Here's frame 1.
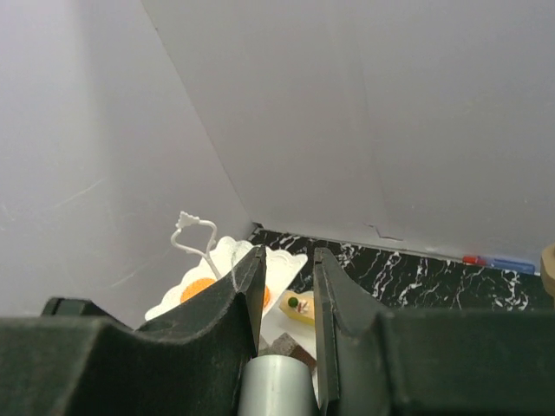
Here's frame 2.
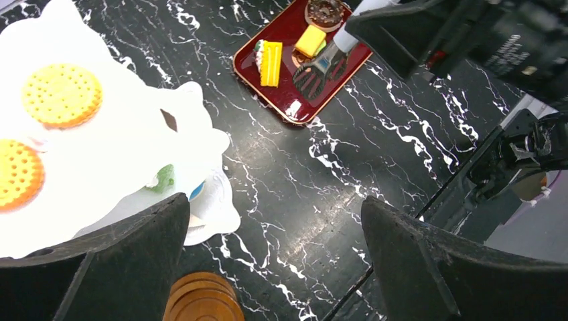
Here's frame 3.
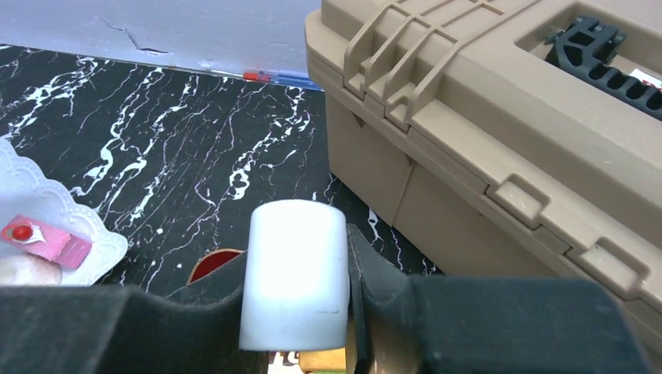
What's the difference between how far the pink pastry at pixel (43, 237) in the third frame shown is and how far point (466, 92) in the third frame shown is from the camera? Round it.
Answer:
Just about 12 cm.
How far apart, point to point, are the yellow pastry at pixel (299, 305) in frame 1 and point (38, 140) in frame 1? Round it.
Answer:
Estimated: 50 cm.
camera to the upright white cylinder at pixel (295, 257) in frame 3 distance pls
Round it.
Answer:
The depth is 9 cm.
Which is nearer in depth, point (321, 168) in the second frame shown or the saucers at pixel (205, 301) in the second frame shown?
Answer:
I'd say the saucers at pixel (205, 301) in the second frame shown.
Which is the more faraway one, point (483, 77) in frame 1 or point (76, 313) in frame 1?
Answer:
Point (483, 77) in frame 1 is further away.
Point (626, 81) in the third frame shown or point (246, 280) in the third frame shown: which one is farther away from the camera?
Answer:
That would be point (626, 81) in the third frame shown.
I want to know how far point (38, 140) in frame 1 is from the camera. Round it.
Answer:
About 64 cm.
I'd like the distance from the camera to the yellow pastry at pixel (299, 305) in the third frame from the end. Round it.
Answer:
The depth is 51 cm.
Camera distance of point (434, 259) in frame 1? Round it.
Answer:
71 cm from the camera.
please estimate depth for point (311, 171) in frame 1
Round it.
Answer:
Close to 81 cm.
